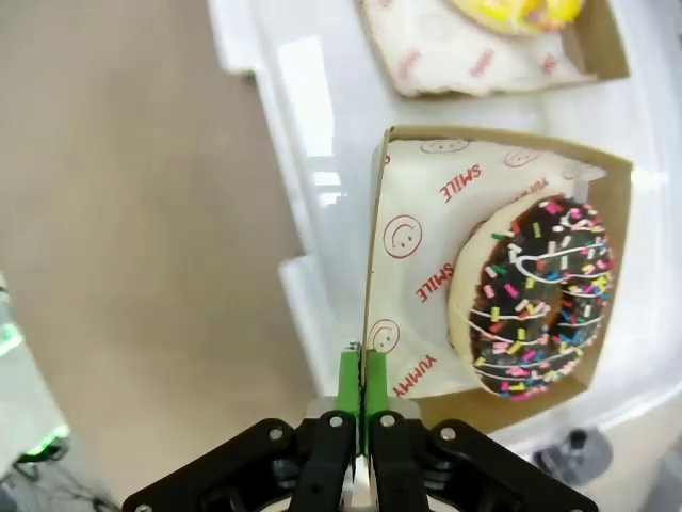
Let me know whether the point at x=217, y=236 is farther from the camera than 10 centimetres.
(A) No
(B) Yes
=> B
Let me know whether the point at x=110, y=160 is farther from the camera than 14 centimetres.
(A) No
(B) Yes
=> B
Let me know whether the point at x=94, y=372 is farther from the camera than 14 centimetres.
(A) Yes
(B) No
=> A
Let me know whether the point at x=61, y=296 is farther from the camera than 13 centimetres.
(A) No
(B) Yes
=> B
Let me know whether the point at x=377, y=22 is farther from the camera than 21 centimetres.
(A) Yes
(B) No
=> B
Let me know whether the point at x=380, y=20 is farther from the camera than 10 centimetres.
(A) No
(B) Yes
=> B
